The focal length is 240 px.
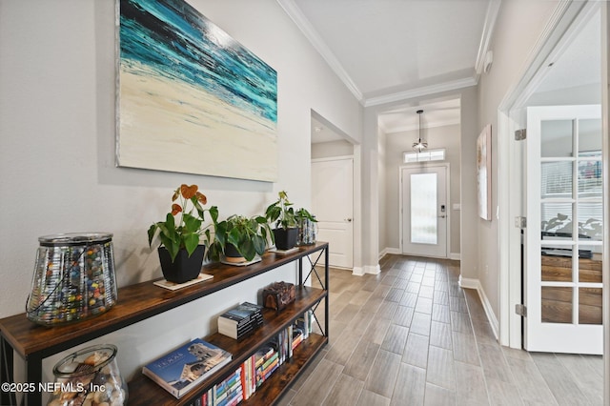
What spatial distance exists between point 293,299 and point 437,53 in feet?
9.85

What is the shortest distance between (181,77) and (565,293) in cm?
298

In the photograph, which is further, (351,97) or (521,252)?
(351,97)

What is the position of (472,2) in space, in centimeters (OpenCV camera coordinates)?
(139, -167, 199)

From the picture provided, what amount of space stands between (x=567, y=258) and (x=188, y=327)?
2.68 m

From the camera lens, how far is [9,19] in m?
0.73

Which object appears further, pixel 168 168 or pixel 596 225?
pixel 596 225

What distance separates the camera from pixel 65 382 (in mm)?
708

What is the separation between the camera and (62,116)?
82 cm

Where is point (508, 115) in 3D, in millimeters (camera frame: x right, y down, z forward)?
(1714, -735, 2012)

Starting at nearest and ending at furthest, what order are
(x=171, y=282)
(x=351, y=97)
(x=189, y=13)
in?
(x=171, y=282), (x=189, y=13), (x=351, y=97)

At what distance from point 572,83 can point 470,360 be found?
104 inches

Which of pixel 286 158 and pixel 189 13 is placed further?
pixel 286 158

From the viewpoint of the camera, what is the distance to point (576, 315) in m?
1.80

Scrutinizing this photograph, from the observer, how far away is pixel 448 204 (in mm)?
4879

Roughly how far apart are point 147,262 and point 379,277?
11.1ft

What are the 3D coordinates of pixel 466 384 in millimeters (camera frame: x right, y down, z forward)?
(1051, 1181, 1553)

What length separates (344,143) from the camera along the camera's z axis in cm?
426

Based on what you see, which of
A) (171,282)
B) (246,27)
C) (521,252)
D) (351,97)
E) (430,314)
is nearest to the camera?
(171,282)

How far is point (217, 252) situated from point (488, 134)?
277 centimetres

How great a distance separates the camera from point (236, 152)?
145 cm

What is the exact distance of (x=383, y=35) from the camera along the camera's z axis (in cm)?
238

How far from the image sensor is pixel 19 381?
750 mm
